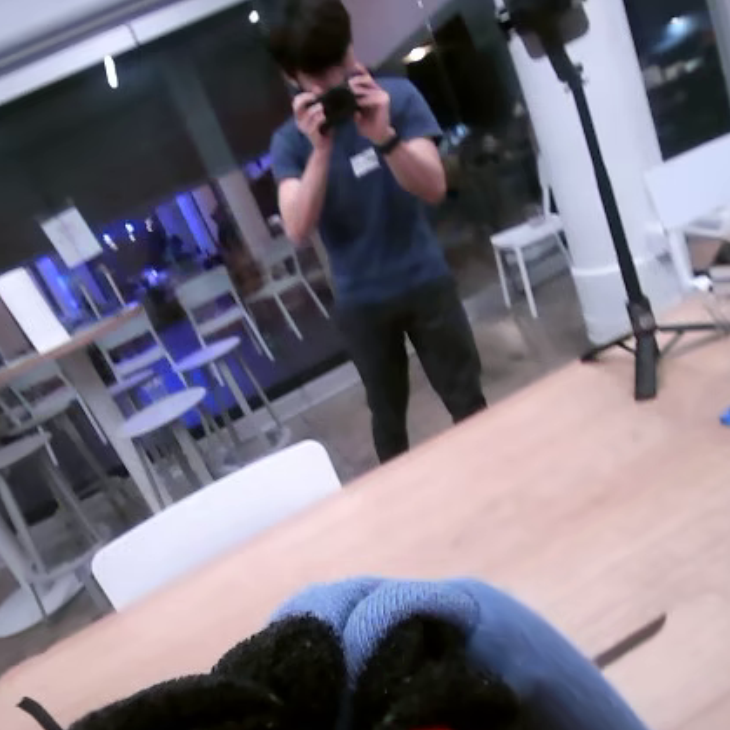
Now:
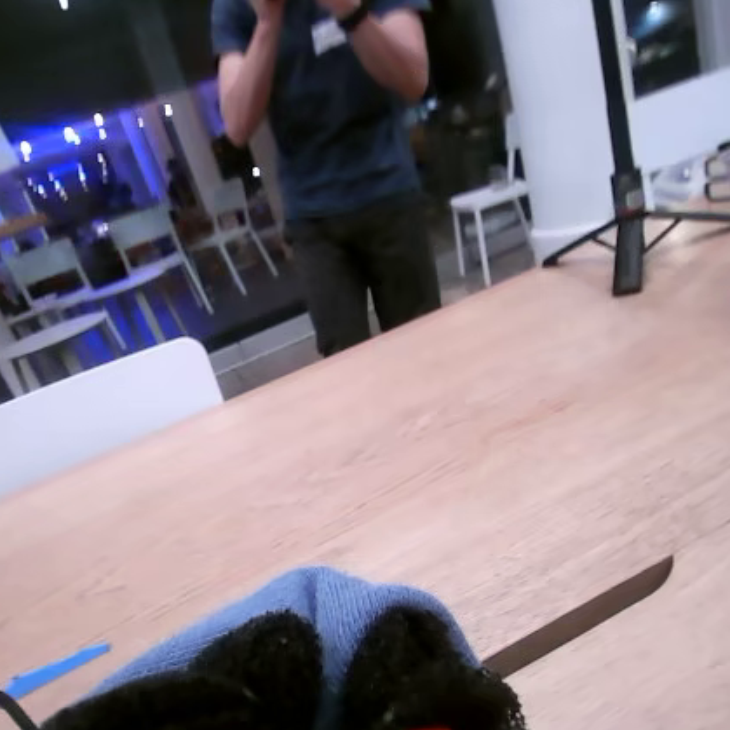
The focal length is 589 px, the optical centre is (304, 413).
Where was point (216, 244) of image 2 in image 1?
[271, 295]
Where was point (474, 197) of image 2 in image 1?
[514, 235]
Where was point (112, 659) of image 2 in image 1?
hidden
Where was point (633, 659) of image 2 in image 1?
[642, 672]
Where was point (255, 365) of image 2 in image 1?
[317, 407]
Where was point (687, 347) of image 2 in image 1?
[685, 453]
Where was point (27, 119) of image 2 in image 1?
[104, 210]
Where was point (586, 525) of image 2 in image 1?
[617, 593]
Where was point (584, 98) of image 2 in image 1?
[609, 150]
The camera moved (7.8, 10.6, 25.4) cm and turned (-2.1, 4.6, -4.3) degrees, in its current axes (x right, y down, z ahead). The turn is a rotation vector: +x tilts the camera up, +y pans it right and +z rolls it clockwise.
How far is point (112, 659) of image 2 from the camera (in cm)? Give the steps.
Match in image 1: hidden, so can't triangulate
Estimated depth ~ 35.9 cm
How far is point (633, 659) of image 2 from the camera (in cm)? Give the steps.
Match in image 1: (642, 672)
Lens distortion: small
Without the rotation = (642, 672) rotated by (2.1, -4.6, 4.3) degrees = (559, 658)
Disparity in x = 559 - 633 = -74 px
Pixels from centre = 559 - 304 = 255 px
Depth = (focal length * move right - pixels from centre * move ahead) / disparity = (589 * 7.8 - 255 * 25.4) / (-74) = (4594.2 - 6477) / (-74) = -1882.8 / (-74) = 25.4 cm
